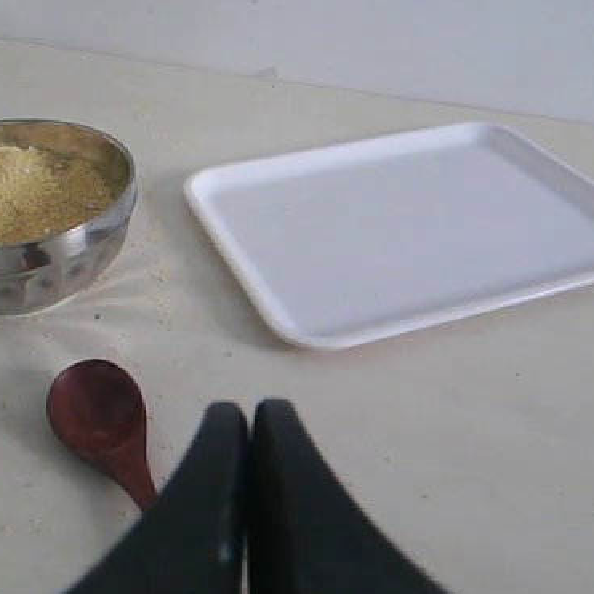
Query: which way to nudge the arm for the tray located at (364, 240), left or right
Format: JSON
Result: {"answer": "right"}
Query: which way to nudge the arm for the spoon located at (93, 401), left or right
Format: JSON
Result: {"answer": "left"}
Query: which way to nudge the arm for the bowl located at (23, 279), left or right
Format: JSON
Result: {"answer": "left"}
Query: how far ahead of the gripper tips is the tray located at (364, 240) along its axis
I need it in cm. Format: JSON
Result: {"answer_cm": 35.3}
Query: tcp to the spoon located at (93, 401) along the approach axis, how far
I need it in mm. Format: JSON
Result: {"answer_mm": 213}
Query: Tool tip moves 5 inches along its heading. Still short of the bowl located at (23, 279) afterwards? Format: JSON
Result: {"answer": true}
